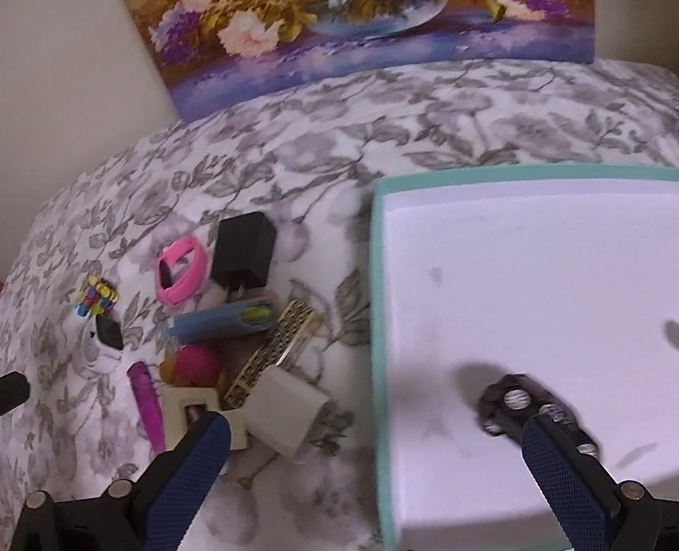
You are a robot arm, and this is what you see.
> For this image, determine the depth of the spot at pixel (454, 208). I need it in mm. Just the number.
242
> What is the depth value of the spot at pixel (126, 354)? I need it in mm. Just the number.
269
> What's the z-distance of the spot at pixel (182, 469) from the camera? I need it in mm. Just the number.
73
> Distance of the spot at pixel (214, 298) from the lens? I need it in mm. Just the number.
268
> How far from the camera would you say the spot at pixel (449, 172) is? I need it in mm. Just the number.
225
> what depth is the spot at pixel (241, 244) at
I need it in mm. Just the number.
250
